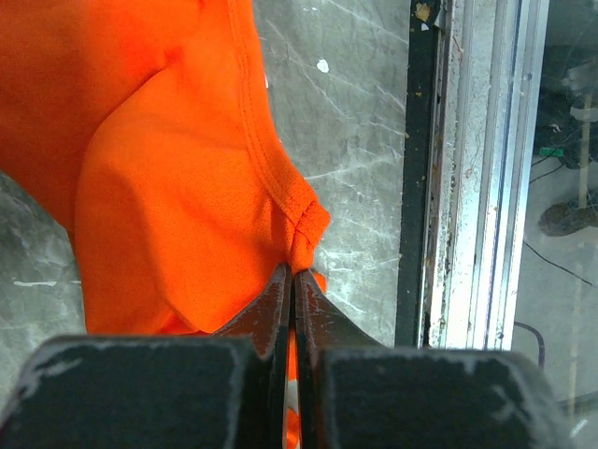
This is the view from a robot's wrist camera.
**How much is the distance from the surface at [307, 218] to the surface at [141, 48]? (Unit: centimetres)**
~18.6 cm

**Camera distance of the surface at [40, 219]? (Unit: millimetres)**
~280 mm

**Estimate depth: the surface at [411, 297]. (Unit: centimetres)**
~35.1 cm

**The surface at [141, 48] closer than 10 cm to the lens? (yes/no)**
No

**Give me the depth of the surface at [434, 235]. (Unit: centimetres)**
~33.9 cm

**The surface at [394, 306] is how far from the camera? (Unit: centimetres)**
~33.8 cm

